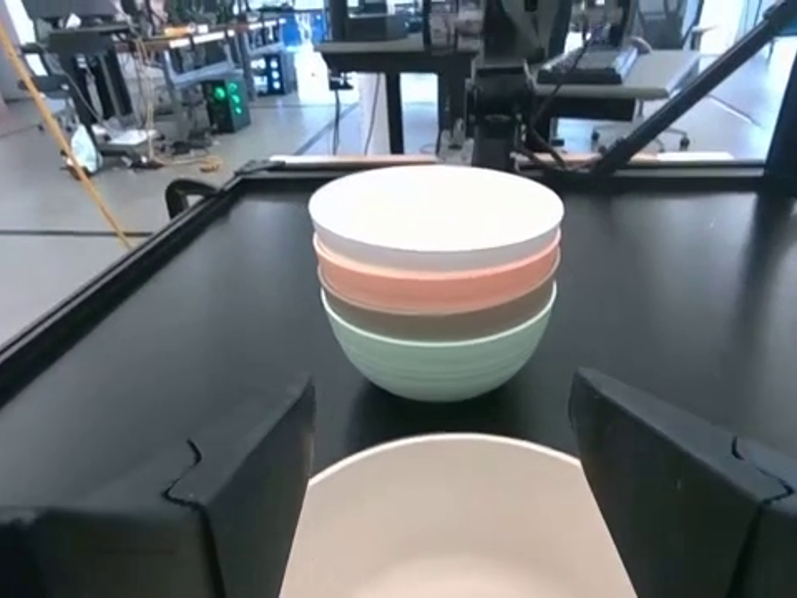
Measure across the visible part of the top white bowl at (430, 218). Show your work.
True size: about 14.0 cm
Edges: (309, 210), (559, 225)
Size in pixels = sqrt((559 - 309)^2 + (225 - 210)^2) = 250 px
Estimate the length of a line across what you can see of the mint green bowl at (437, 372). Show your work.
True size: about 11.9 cm
Edges: (340, 347), (538, 342)
Size in pixels = sqrt((538 - 340)^2 + (347 - 342)^2) = 198 px
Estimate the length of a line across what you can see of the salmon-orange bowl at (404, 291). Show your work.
True size: about 13.0 cm
Edges: (321, 274), (552, 274)
Size in pixels = 552 - 321 = 231 px
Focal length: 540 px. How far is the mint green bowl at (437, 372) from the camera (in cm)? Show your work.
Distance = focal length * true size / size in pixels = 540 * 11.9 / 198 = 32.5 cm
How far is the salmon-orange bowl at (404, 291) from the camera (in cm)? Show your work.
Distance = focal length * true size / size in pixels = 540 * 13.0 / 231 = 30.4 cm
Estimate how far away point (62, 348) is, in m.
0.46
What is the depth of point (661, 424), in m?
0.08
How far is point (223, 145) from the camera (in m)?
4.84
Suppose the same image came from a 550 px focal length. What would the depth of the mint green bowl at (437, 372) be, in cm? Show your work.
Distance = focal length * true size / size in pixels = 550 * 11.9 / 198 = 33.1 cm
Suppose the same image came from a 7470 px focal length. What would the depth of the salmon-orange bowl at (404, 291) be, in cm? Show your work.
Distance = focal length * true size / size in pixels = 7470 * 13.0 / 231 = 420.4 cm
